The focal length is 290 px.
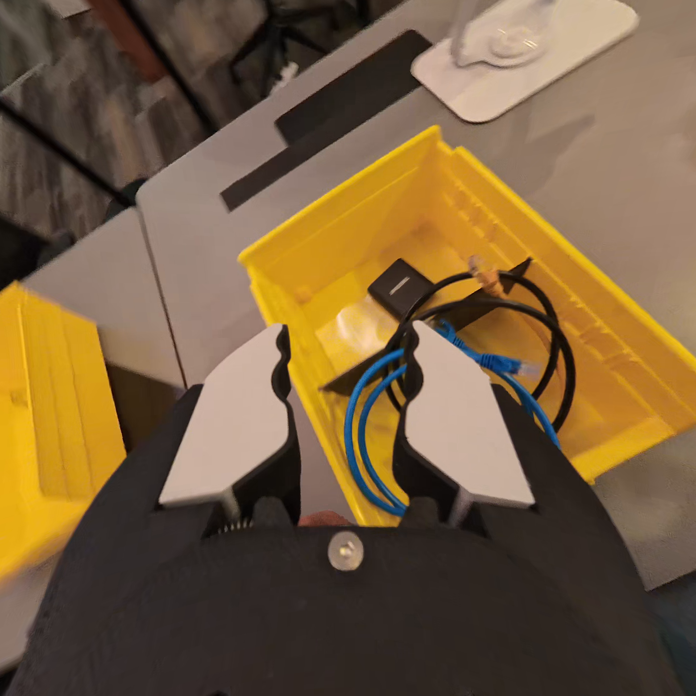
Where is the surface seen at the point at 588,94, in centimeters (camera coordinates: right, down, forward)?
(28.0, -29.5, 34.0)

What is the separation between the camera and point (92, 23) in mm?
2552

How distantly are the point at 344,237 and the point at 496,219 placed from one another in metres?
0.14

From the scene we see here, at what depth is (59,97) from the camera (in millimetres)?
2302

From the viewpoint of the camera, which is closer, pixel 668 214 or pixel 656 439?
pixel 656 439

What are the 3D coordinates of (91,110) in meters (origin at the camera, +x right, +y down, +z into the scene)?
(-1.848, -1.718, 2.108)

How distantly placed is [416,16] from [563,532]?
68.9 cm

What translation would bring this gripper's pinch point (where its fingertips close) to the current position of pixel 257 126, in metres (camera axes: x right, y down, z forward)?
(-0.150, -0.356, 0.341)

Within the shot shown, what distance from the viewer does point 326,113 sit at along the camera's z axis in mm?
448

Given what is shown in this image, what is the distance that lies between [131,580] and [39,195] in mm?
2984

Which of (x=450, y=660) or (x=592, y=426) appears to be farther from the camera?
(x=592, y=426)

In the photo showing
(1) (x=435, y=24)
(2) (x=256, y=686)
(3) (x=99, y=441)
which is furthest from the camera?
(1) (x=435, y=24)

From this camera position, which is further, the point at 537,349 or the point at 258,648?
the point at 537,349

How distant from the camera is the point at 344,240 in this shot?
0.31 m

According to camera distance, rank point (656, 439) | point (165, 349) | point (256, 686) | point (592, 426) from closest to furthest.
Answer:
point (256, 686), point (656, 439), point (592, 426), point (165, 349)

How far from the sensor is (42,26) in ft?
9.29

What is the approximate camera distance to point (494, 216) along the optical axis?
0.796ft

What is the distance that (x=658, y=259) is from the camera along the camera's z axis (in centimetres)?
27.2

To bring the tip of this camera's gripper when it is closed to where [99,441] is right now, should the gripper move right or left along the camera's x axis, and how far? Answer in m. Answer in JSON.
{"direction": "left", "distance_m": 0.300}

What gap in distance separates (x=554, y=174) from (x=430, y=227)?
14.2 cm

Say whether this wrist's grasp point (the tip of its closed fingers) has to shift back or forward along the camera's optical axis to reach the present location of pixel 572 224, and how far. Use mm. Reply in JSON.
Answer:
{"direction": "forward", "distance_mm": 160}

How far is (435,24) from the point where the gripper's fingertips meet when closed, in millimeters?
578

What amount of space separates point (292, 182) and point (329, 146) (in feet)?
0.25

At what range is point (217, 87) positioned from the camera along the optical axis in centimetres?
177.1

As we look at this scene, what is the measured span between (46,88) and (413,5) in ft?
11.90

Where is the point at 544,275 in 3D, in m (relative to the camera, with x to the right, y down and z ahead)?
(0.150, -0.055, 0.223)

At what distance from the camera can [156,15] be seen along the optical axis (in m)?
2.27
